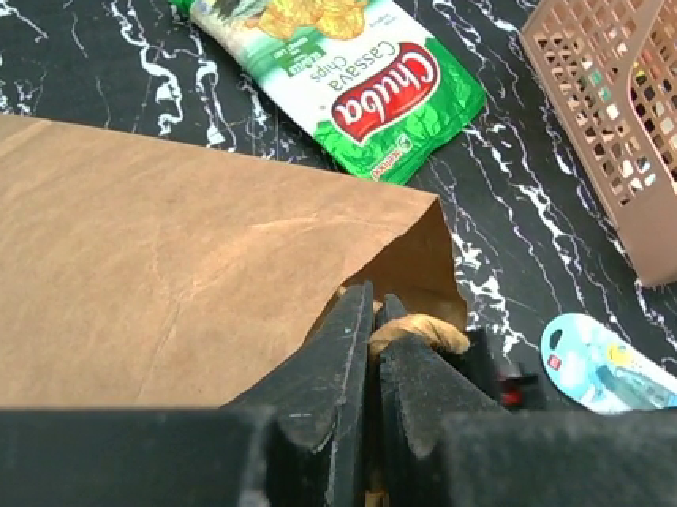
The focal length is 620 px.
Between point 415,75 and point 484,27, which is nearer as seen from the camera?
point 415,75

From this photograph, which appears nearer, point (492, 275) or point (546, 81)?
point (492, 275)

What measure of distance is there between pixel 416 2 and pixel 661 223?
0.353 meters

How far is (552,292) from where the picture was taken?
1.828ft

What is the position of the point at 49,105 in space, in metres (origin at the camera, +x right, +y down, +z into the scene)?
(-0.242, -0.125, 0.530)

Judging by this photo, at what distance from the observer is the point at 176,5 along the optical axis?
1.908ft

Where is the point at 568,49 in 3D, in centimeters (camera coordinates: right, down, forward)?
(24.6, -21.8, 63.5)

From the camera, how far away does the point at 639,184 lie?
561mm

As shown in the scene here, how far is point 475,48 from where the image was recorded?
664 mm

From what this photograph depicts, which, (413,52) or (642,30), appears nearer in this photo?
(642,30)

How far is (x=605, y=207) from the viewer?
607mm

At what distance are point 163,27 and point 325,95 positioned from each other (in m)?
0.169

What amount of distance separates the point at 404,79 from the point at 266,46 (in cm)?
13.4

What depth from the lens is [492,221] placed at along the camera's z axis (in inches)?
22.63

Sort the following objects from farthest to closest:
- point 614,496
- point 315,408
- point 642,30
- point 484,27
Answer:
point 484,27 > point 642,30 > point 315,408 > point 614,496

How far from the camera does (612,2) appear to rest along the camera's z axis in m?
0.548

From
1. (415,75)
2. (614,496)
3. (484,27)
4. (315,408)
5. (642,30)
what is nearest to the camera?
(614,496)

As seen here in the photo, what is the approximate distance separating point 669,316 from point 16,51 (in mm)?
641

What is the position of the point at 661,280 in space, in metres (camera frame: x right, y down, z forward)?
(0.308, 0.026, 0.569)

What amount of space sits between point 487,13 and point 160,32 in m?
0.362

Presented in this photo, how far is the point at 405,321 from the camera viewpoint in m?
0.120

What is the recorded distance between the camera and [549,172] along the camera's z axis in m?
0.614

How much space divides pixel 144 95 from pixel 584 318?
1.447 feet
